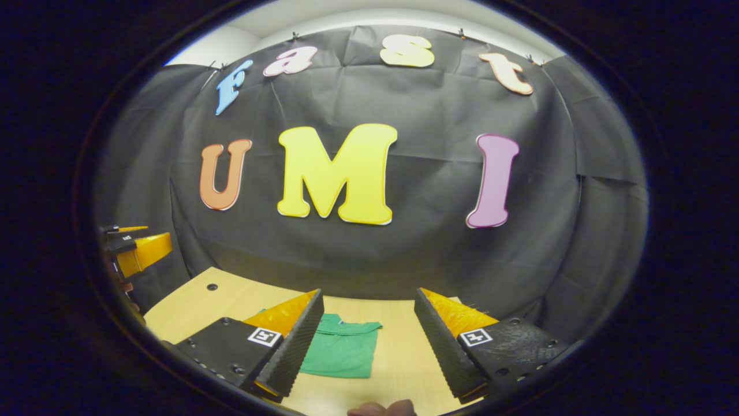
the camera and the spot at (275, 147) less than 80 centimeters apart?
yes
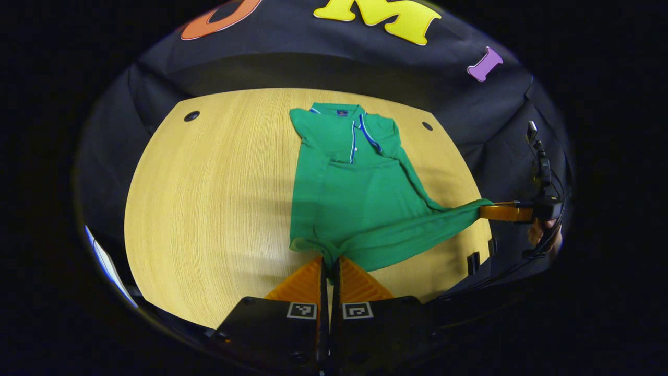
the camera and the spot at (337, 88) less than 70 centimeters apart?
yes
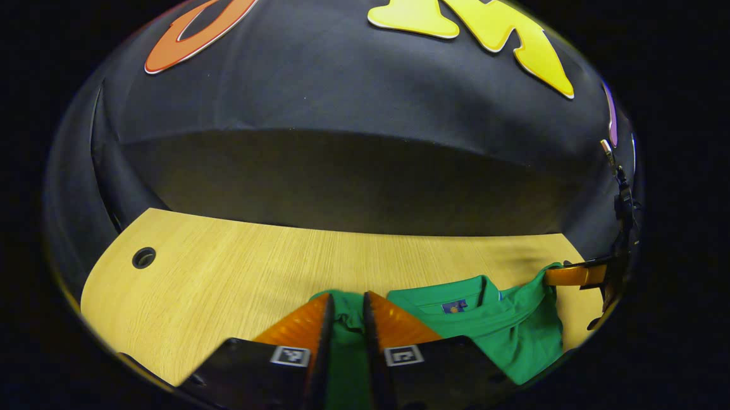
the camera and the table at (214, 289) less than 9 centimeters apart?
no
